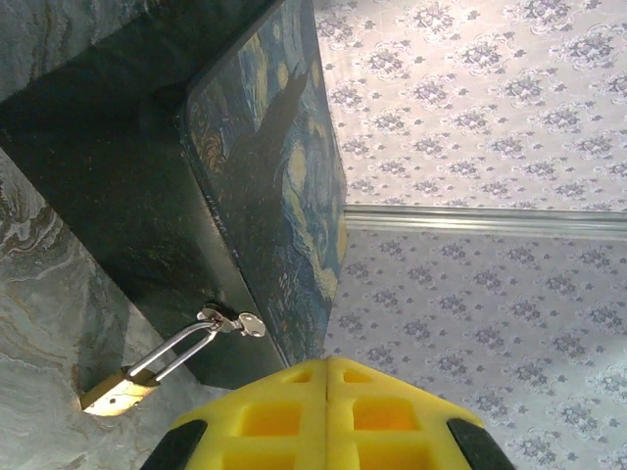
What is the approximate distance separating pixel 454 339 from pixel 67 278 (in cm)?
67.2

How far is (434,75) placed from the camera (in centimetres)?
56.1

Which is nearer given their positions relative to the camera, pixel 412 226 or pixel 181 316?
pixel 181 316

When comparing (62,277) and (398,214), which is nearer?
(62,277)

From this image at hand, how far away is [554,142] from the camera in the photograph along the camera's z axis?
2.052 feet

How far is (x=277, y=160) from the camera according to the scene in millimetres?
204

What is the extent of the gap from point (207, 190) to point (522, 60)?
540mm

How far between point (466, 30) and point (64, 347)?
54.7 centimetres

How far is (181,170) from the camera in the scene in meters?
0.136

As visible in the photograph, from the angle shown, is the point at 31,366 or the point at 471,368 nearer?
the point at 31,366

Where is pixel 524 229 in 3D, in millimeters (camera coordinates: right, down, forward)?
(425, -12, 786)

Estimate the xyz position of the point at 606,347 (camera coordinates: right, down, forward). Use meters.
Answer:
(0.498, 0.192, 0.656)

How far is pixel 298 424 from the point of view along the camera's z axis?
66mm

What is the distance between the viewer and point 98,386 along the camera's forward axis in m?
0.191

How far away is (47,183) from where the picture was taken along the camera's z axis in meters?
0.161

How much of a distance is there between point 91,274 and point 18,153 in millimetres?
69

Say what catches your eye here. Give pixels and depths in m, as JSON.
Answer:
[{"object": "starry-night painted box", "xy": [270, 186], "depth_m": 0.198}, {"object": "tiny brass padlock", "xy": [116, 388], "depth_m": 0.189}]

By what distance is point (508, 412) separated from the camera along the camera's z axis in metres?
0.635
